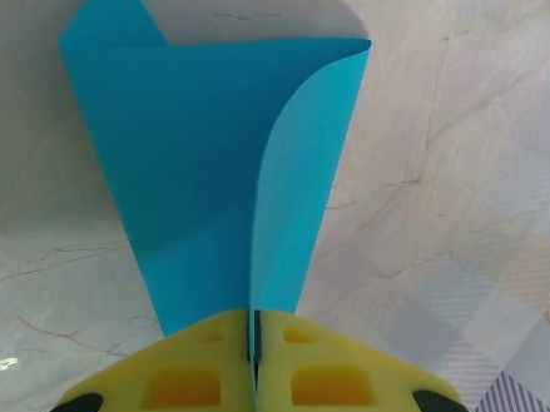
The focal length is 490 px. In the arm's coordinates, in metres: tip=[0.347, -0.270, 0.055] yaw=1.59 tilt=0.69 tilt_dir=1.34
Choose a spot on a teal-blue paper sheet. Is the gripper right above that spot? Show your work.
Teal-blue paper sheet: at (196, 152)
Where the gripper would land: (173, 250)
Gap right in the image ≈ 0.008 m
Gap up in the image ≈ 0.022 m
Image right, in the arm's axes = (cos(yaw), sin(yaw)) = (cos(1.59), sin(1.59)) = (-0.019, 1.000)
Image up, in the arm's axes = (-sin(yaw), cos(yaw)) = (-1.000, -0.019)
Move = gap right × image right + gap up × image up = 0.008 × (-0.019, 1.000) + 0.022 × (-1.000, -0.019) = (-0.022, 0.008) m
New position = tip + move = (0.347, -0.270) + (-0.022, 0.008) = (0.325, -0.262) m
Distance to move = √((-0.022)² + 0.008²) = 0.023 m
Lined up (within 0.02 m)? 0.023 ≥ 0.02, so no
